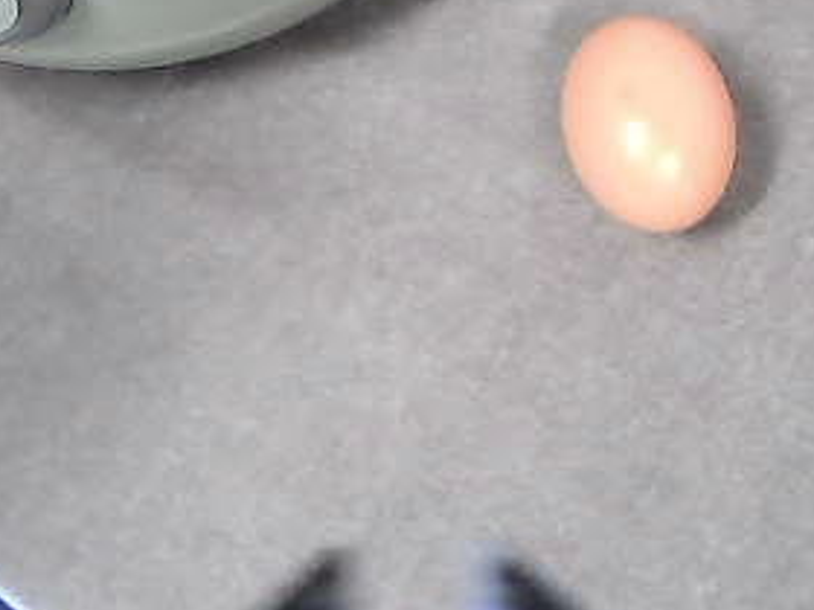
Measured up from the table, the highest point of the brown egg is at 3.3 cm.
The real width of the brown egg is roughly 4.4 cm.
